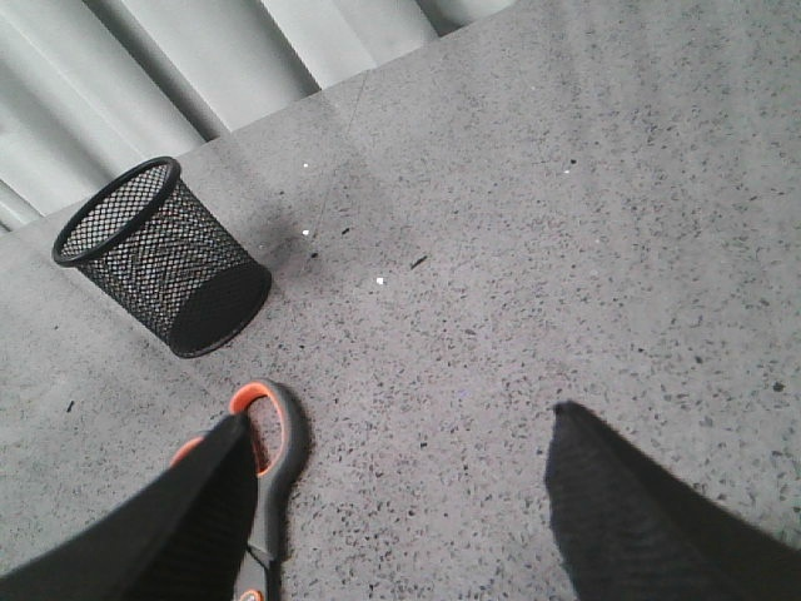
(1) Which gripper-frame move puts the fingers right at the scissors?
Solution: The fingertips need to go 58 millimeters to the left, 125 millimeters down and 96 millimeters forward.
